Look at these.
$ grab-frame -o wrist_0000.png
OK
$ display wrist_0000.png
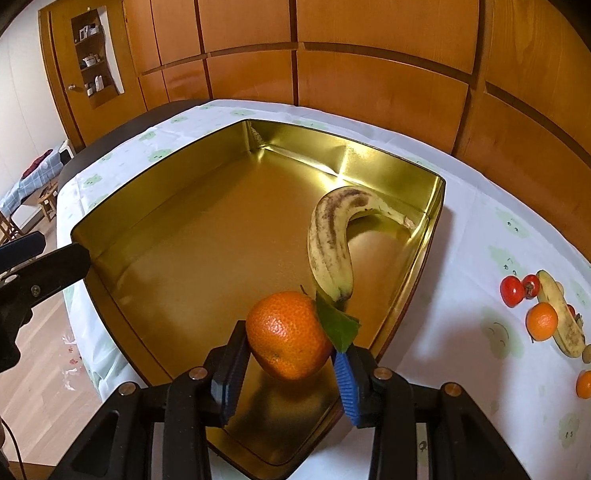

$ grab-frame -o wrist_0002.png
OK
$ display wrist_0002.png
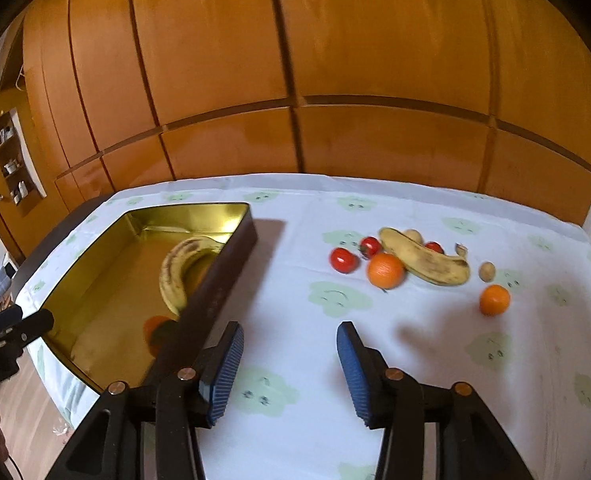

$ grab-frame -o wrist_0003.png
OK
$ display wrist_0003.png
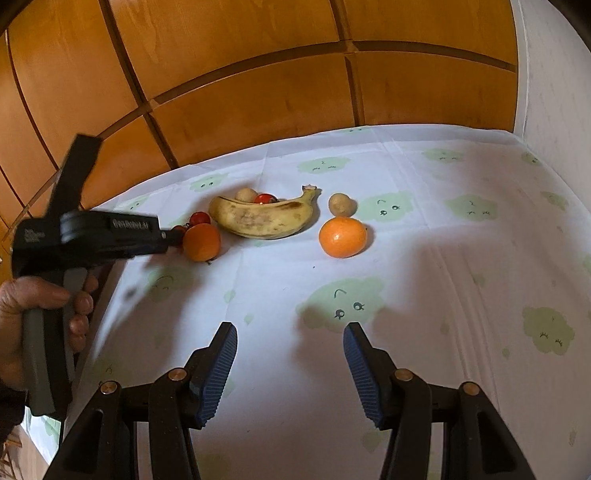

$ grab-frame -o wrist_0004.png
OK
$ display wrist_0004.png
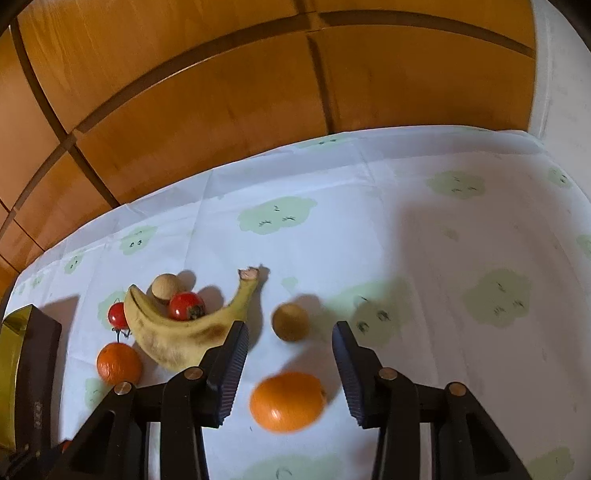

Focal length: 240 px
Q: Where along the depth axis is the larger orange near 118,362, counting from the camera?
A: 0.125 meters.
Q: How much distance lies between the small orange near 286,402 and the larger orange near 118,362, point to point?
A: 0.128 meters.
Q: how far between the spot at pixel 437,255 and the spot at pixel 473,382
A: 0.094 meters.
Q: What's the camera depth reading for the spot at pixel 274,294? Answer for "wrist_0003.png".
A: 0.194 meters.
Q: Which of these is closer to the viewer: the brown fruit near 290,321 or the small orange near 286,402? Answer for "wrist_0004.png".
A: The small orange.
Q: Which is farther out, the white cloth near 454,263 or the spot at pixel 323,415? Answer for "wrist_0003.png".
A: The white cloth near 454,263.
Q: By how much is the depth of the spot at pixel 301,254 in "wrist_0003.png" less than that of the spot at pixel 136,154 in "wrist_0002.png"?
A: 0.393 meters.
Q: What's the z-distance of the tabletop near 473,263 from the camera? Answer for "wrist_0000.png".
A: 0.206 meters.
